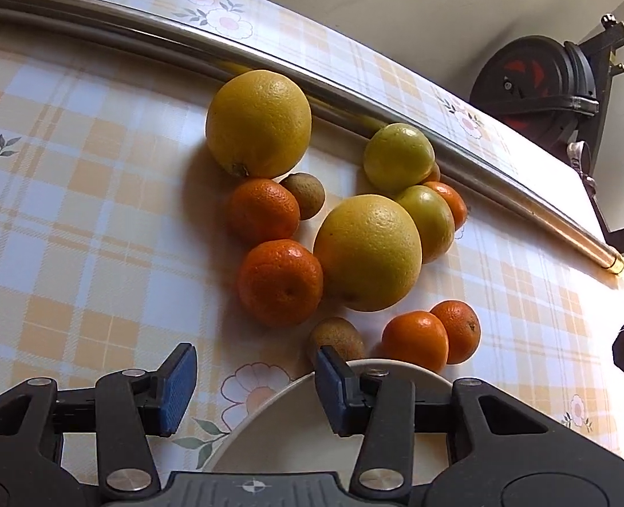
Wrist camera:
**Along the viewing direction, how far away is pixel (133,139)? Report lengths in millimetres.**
About 208 millimetres from the camera.

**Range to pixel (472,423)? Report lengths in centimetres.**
Looks like 7.8 centimetres.

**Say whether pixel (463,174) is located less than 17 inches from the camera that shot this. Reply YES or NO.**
YES

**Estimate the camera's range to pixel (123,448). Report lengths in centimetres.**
Maybe 6.5 centimetres.

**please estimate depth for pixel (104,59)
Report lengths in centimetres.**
The camera is 21.8 centimetres from pixel (104,59).

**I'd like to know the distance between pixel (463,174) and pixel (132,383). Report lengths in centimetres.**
approx 30.9 centimetres

